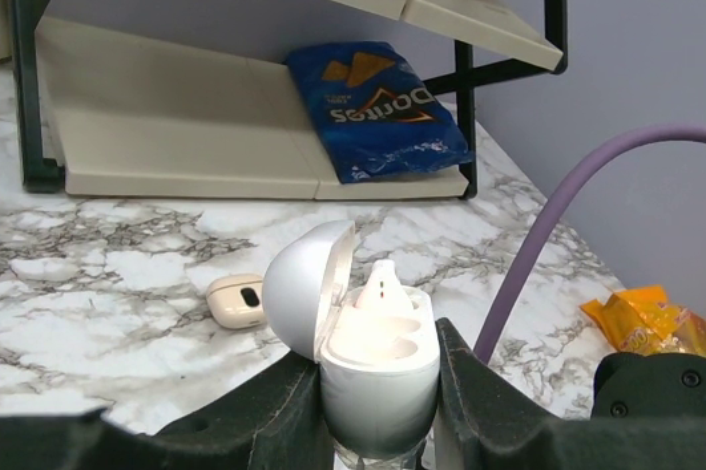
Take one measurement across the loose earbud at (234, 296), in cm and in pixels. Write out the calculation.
Actual span ≈ 4.4 cm
Opposite edges: (233, 276), (236, 330)
Apparent span = √((236 − 233)² + (330 − 276)²) = 54 px
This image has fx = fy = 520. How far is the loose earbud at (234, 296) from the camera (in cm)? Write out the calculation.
Distance from the camera = focal length × actual span / apparent span = 520 × 4.4 / 54 = 42.4 cm
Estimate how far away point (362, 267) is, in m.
0.533
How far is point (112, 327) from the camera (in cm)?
36.3
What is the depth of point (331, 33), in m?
0.734
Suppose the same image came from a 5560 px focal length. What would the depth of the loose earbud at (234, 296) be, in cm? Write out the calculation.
Distance from the camera = focal length × actual span / apparent span = 5560 × 4.4 / 54 = 453.0 cm
